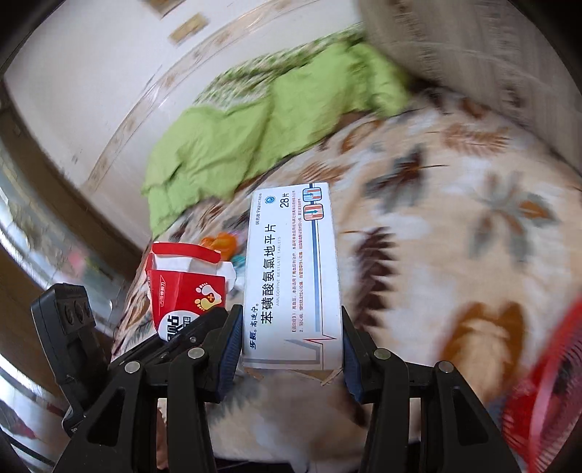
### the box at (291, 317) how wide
Roughly 4.7 cm.

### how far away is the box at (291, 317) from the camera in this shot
Roughly 9.8 cm.

